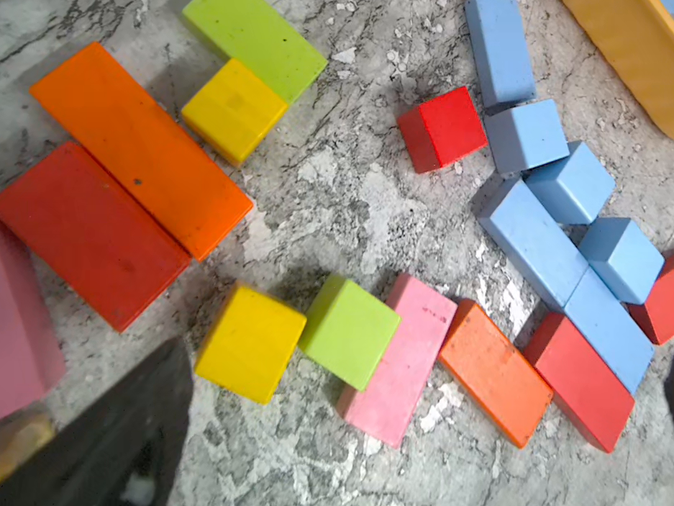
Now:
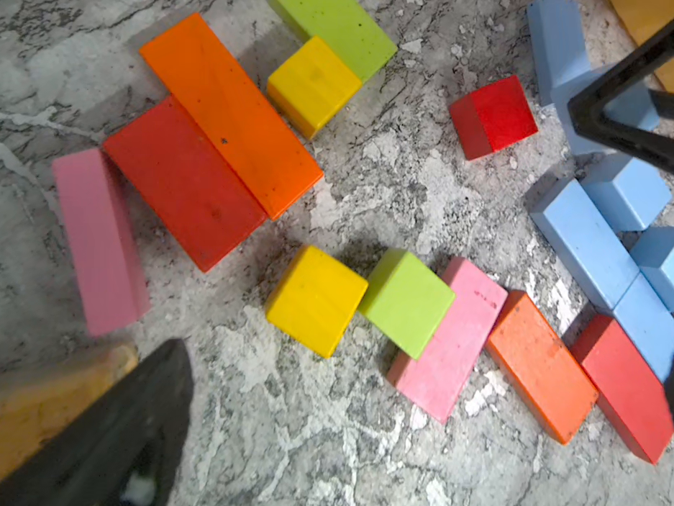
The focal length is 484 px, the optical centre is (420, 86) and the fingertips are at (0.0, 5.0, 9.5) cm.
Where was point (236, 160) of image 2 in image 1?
[152, 202]
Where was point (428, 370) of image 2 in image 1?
[377, 396]
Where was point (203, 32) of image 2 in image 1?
[106, 63]
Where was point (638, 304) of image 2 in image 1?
[588, 298]
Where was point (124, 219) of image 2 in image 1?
[24, 280]
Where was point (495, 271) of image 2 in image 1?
[445, 282]
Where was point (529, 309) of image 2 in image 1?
[480, 318]
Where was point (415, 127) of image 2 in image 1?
[353, 142]
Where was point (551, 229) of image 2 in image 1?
[499, 233]
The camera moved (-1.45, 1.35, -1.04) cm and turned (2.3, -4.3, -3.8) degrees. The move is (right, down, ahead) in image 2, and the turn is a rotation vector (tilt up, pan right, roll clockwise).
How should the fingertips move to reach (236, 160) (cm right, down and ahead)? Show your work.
Same point in image 1: (152, 202)
Lens distortion: small
Without the rotation = (152, 202) rotated by (-2.3, 4.3, 3.8) degrees = (188, 201)
Parallax in x = 188 - 236 = -48 px
Pixels from centre = 188 - 420 = -232 px
Depth = (focal length * move right - pixels from centre * move ahead) / parallax = (484 * (-1.45) - (-232) * (-1.04)) / (-48) = (-701.8 - 241.28) / (-48) = -943.08 / (-48) = 19.6 cm
Right of the camera ≈ -7.5 cm
Down from the camera ≈ 2.8 cm
From the fingertips = (right, down, depth) - fingertips = (-7.5, 2.8, 19.6) - (0.0, 5.0, 9.5) = (-7.5, -2.2, 10.1) cm
Between the fingers? no
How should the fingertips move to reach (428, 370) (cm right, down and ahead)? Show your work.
Same point in image 1: (377, 396)
Lens distortion: small
Without the rotation = (377, 396) rotated by (-2.3, 4.3, 3.8) degrees = (391, 420)
Parallax in y = 420 - 370 = 50 px
Pixels from centre = 420 - 86 = 334 px
Depth = (focal length * move down - pixels from centre * move ahead) / parallax = (484 * 1.35 - 334 * (-1.04)) / 50 = (653.4 - (-347.36)) / 50 = 1000.76 / 50 = 20.0 cm
Right of the camera ≈ 0.3 cm
Down from the camera ≈ 11.0 cm
From the fingertips = (right, down, depth) - fingertips = (0.3, 11.0, 20.0) - (0.0, 5.0, 9.5) = (0.3, 6.0, 10.5) cm
Between the fingers? no
